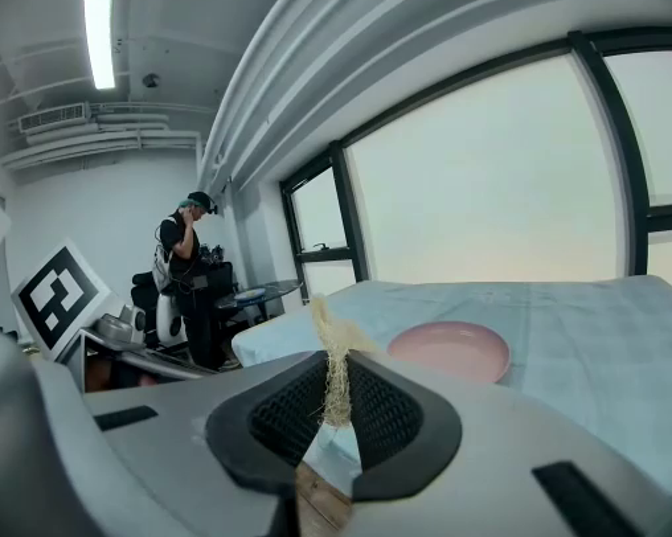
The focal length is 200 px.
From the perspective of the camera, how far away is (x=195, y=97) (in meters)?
1.734

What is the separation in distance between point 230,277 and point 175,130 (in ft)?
7.099

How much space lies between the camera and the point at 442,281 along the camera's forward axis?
46.38 inches

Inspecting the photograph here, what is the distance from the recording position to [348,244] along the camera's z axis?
158.0 centimetres

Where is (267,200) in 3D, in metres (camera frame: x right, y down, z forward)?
(-0.762, -0.751, 2.066)

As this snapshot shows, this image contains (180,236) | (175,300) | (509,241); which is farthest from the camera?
(175,300)

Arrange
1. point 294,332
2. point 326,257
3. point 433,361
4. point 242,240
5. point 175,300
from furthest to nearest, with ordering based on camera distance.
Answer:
point 242,240, point 326,257, point 175,300, point 294,332, point 433,361

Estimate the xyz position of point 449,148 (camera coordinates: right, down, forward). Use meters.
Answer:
(0.644, -0.671, 0.916)

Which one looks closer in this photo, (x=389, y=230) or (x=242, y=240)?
(x=389, y=230)

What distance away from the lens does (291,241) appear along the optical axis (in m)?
2.246

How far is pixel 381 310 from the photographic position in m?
0.724

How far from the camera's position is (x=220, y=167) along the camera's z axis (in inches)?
70.47

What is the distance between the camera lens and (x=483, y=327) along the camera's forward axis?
0.391 metres

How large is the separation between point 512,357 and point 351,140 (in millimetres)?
1577

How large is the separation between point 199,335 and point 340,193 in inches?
62.50

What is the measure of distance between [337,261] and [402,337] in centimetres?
141.1

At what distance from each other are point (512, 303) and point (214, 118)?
11.930 feet

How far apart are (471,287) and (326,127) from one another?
130.3 cm

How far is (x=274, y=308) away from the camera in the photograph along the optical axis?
2348 millimetres

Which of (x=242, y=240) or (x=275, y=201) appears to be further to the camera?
(x=242, y=240)

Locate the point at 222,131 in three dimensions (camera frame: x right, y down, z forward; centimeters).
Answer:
(-87.1, -102.7, 119.1)

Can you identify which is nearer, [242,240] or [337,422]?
[337,422]

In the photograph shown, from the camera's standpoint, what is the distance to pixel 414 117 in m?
0.988
